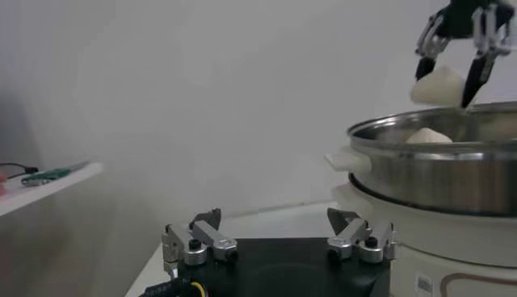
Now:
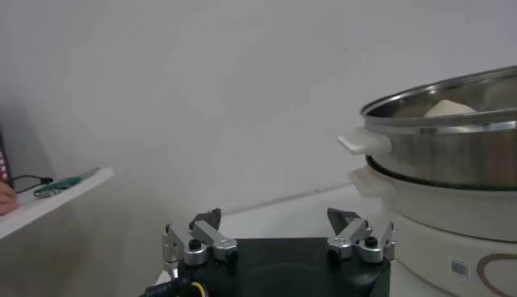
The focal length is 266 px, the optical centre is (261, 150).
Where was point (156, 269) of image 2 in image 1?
[134, 269]
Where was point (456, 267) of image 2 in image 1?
[422, 284]
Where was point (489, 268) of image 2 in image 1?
[450, 286]
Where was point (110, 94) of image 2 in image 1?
[107, 90]
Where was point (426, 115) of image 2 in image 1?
[407, 141]
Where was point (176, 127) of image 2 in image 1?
[170, 129]
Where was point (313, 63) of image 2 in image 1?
[307, 81]
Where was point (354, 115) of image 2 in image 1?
[342, 133]
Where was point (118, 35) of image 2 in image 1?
[122, 34]
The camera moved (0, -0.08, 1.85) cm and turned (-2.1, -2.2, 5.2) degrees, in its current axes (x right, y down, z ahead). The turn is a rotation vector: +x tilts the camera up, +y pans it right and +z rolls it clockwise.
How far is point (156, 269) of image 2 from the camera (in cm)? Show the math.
Same point in image 1: (134, 269)
Lens distortion: small
Without the rotation = (134, 269) rotated by (2.1, 2.2, -5.2) degrees = (159, 266)
Parallax in x = 159 − 156 = 3 px, too small to triangulate
Estimated depth ≈ 75.1 cm
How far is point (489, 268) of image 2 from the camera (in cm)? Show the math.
Same point in image 1: (450, 286)
Lens distortion: small
Without the rotation = (450, 286) rotated by (2.1, 2.2, -5.2) degrees = (474, 259)
Parallax in x = 474 − 489 = -15 px
Pixels from centre = 474 − 261 = 213 px
Depth = (focal length × move right − pixels from centre × move ahead) / parallax = (266 × 0 − 213 × 1.85) / (-15) = (0 − 394.05) / (-15) = -394.05 / (-15) = 26.3 cm
